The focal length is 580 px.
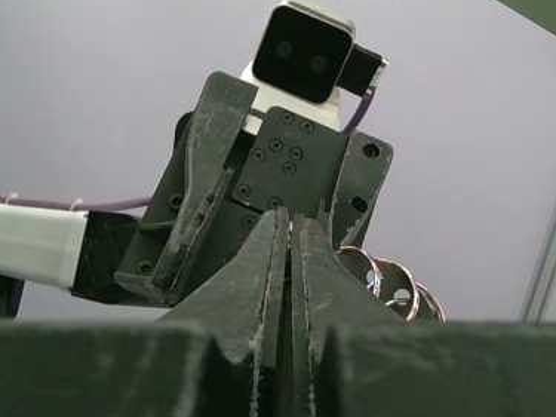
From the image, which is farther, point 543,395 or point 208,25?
point 208,25

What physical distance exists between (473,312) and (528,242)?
147 millimetres

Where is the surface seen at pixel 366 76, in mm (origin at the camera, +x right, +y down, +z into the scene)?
(45, -66, 286)

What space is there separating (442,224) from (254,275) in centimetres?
82.8

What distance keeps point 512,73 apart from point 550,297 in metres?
0.372

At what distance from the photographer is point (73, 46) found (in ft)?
2.286

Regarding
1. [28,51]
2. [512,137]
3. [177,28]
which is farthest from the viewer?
[512,137]

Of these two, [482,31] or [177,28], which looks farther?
[482,31]

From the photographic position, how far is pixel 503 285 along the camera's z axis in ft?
3.086

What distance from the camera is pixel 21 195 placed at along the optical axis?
2.316 ft

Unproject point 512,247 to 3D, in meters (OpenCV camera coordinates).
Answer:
(0.380, 0.062, 0.935)

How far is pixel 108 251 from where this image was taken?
14.49 inches

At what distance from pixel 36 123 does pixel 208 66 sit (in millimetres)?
222

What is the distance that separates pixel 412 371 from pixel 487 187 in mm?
927

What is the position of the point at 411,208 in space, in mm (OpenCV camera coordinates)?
(201, -1, 869)

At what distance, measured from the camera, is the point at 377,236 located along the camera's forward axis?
33.80 inches

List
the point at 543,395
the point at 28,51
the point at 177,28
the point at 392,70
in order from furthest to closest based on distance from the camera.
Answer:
the point at 392,70, the point at 177,28, the point at 28,51, the point at 543,395

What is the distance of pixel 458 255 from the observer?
90.7 cm

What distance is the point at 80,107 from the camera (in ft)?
2.330

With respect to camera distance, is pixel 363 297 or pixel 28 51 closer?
pixel 363 297

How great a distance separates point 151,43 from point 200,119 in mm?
527

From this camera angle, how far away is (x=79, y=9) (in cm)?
69.1

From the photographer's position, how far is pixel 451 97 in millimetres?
862
